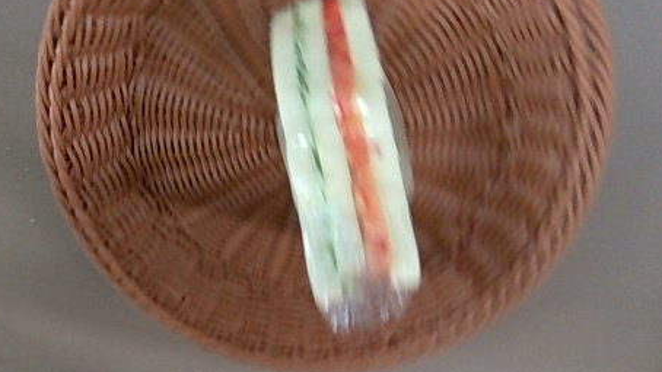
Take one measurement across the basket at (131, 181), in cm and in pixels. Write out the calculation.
Actual span ≈ 29.1 cm
Edge pixels: (38, 129), (608, 129)
Apparent span = 608 − 38 = 570 px
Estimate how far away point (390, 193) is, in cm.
24.8
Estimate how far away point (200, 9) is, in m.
0.306
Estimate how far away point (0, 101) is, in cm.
35.4
